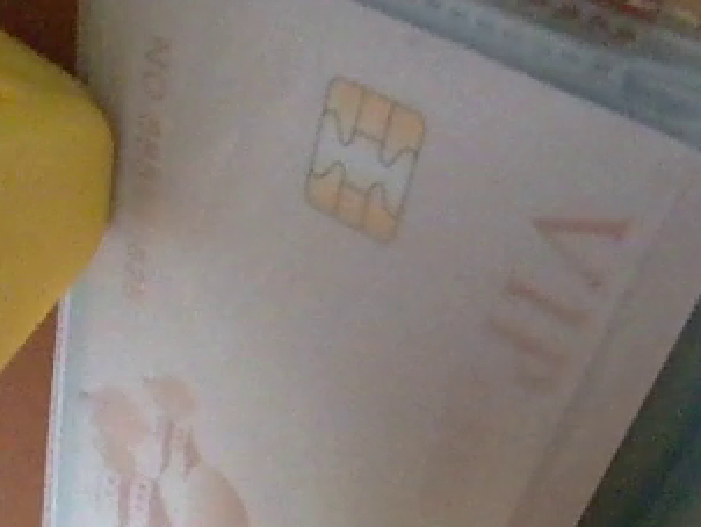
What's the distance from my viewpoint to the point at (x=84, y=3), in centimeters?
8.1 cm
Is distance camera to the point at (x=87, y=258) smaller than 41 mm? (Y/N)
N
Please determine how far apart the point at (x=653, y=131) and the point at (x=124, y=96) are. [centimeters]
4.5 cm
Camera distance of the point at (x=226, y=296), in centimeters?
8.5 cm
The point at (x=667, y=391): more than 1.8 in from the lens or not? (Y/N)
Y
